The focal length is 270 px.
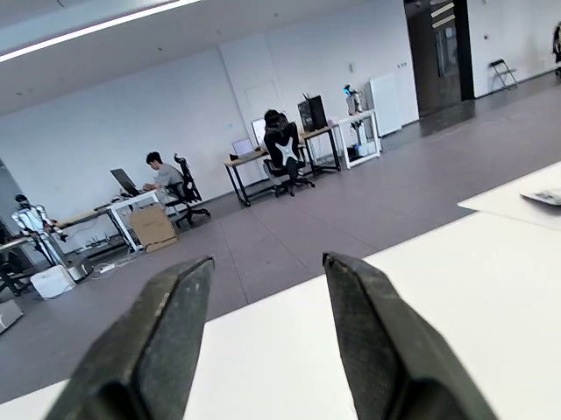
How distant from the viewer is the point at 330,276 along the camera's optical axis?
94 mm

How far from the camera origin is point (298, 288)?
0.37 meters

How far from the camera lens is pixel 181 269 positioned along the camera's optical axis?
0.258ft

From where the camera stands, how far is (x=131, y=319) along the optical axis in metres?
0.06

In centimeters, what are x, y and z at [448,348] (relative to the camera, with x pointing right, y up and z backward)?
(3.8, -2.5, -5.9)

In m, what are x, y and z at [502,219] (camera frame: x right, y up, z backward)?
(0.319, 0.021, -0.373)

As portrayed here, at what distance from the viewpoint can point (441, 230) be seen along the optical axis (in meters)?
0.40

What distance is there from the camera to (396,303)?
0.07 m

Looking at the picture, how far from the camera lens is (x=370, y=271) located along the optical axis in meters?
0.08

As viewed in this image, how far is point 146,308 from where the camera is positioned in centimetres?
6.4

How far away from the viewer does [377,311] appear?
0.06 meters
